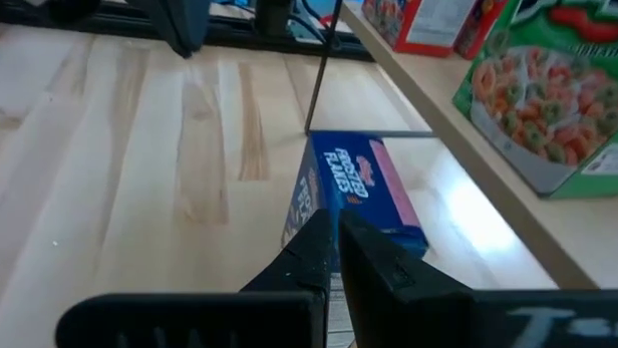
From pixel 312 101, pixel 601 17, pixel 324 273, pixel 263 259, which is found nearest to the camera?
pixel 324 273

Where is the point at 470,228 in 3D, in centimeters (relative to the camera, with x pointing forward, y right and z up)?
(31.8, 15.6, -5.3)

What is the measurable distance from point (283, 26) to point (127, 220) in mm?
375

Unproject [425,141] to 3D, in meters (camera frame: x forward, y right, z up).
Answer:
(0.414, 0.147, 0.040)

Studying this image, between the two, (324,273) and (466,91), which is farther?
(466,91)

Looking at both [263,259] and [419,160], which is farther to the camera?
[419,160]

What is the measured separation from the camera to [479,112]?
0.155m

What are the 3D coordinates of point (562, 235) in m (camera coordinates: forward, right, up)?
(0.114, 0.089, -0.021)

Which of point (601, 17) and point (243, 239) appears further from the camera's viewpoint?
point (243, 239)

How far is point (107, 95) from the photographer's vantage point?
355mm

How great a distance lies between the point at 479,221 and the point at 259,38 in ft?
1.288

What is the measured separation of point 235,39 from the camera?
0.491 m

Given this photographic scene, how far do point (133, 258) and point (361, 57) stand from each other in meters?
0.465

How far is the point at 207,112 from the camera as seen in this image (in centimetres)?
36.8

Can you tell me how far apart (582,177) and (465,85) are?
2.67 inches

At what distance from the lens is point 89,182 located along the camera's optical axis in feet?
0.879

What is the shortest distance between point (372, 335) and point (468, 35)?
224 millimetres

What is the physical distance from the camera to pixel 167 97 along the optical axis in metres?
0.374

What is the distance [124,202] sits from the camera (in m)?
0.261

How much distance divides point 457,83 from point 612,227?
0.105 m

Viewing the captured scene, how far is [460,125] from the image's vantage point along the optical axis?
15.6cm

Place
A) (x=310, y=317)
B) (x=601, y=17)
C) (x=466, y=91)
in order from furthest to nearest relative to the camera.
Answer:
(x=466, y=91), (x=601, y=17), (x=310, y=317)

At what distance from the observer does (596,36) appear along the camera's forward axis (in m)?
0.106
